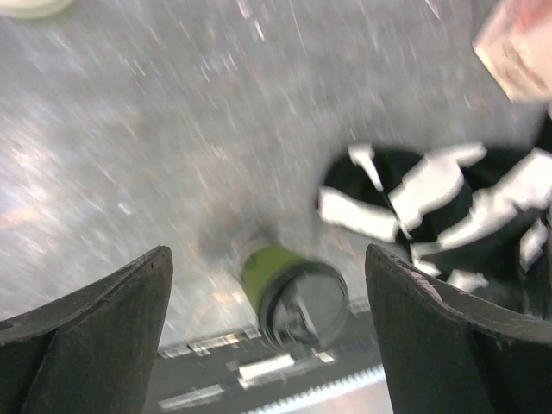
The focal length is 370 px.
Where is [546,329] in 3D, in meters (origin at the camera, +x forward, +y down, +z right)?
(0.070, 0.023, 0.051)

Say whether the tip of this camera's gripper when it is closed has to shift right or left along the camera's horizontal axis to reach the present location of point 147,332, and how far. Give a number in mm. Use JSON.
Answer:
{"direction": "left", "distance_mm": 38}

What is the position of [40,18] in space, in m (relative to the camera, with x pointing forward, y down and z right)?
(0.311, -0.160, -0.199)

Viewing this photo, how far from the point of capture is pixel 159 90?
0.358 m

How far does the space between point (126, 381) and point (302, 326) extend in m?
0.246

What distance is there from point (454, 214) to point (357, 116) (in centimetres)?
16.5

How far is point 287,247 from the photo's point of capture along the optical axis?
0.445 m

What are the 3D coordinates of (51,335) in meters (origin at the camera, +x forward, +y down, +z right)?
(0.069, 0.024, -0.042)

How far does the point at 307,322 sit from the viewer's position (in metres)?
0.333

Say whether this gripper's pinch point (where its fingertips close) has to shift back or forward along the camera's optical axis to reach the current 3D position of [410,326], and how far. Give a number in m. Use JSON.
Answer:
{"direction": "back", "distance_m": 0.049}

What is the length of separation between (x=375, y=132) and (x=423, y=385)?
1.321ft

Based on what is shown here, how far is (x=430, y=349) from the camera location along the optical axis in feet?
0.288

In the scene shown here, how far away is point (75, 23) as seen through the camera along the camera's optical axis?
321mm

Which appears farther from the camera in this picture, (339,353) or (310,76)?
(339,353)

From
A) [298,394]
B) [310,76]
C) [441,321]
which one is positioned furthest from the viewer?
[298,394]

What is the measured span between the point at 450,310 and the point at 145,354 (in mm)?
90

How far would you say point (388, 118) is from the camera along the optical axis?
465mm

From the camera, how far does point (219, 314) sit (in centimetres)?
42.8

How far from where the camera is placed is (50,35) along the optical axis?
12.42 inches

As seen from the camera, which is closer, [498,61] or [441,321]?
[441,321]

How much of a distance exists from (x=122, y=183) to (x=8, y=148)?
0.098 metres

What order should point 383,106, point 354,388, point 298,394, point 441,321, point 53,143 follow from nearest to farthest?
point 441,321, point 53,143, point 383,106, point 298,394, point 354,388

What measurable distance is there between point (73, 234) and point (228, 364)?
232mm

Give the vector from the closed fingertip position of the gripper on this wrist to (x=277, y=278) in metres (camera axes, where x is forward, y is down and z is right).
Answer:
(0.188, 0.045, 0.005)

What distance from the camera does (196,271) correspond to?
1.336ft

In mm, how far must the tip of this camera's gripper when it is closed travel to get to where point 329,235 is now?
323

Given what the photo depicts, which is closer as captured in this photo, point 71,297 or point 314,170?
point 71,297
